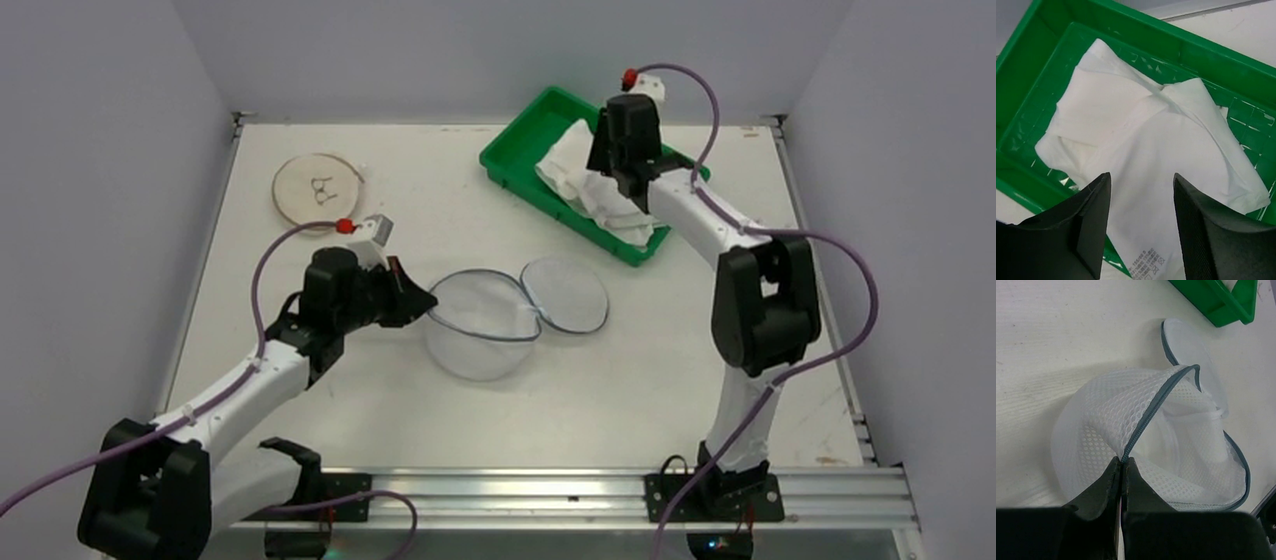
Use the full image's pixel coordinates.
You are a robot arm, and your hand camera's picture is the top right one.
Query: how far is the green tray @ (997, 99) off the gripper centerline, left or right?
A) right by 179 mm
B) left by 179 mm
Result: B
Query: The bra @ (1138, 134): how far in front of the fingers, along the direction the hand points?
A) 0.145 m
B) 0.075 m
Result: B
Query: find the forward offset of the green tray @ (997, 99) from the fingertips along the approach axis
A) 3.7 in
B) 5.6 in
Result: B
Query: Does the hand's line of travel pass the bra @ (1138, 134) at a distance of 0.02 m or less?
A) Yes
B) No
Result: B
